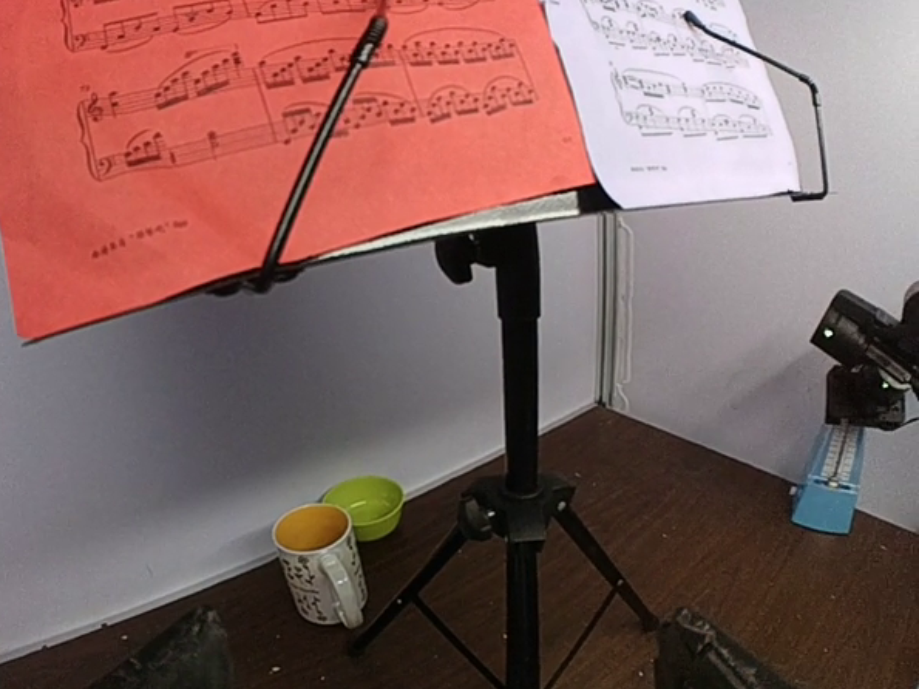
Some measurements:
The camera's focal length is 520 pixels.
(1) Splitting the photo down the middle, which half would be wrong to throw away if the red page is needed, right or left?
Solution: Left
(2) Would you need to subtract from the red page's x-coordinate to reach the centre's x?
Solution: No
